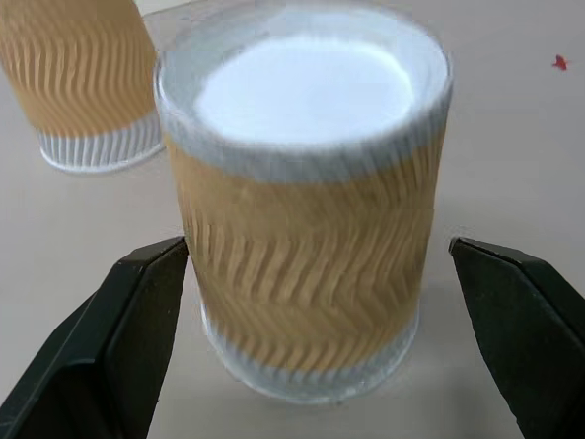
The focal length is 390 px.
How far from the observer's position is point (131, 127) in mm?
173

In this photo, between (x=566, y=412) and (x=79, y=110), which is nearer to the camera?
(x=566, y=412)

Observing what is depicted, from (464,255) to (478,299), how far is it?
1.1 cm

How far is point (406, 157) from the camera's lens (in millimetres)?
72

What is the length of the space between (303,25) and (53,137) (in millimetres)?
129

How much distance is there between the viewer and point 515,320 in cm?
7.4

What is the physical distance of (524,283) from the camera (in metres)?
0.07

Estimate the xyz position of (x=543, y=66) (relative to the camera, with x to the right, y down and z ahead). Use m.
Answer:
(0.131, -0.080, 0.205)

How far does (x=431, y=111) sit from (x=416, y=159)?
0.064 feet

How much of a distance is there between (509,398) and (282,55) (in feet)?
0.28

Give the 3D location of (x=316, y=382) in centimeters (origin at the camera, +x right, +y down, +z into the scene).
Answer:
(0.6, 4.2, 9.9)

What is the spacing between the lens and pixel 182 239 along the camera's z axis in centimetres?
9.8

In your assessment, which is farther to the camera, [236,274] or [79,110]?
[79,110]

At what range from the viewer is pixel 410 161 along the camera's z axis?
7.3 cm

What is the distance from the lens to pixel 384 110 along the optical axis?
7.4 cm

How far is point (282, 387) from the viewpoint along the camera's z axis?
0.10m

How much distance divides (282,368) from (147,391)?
0.118 feet

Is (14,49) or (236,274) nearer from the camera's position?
(236,274)

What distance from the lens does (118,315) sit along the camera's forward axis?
63 mm

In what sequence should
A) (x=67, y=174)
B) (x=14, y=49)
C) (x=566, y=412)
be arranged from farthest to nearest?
1. (x=67, y=174)
2. (x=14, y=49)
3. (x=566, y=412)

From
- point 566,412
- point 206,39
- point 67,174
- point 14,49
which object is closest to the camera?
point 566,412

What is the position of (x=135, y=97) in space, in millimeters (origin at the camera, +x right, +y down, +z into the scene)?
(-69, -54, 169)

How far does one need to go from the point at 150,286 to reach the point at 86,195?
0.12m
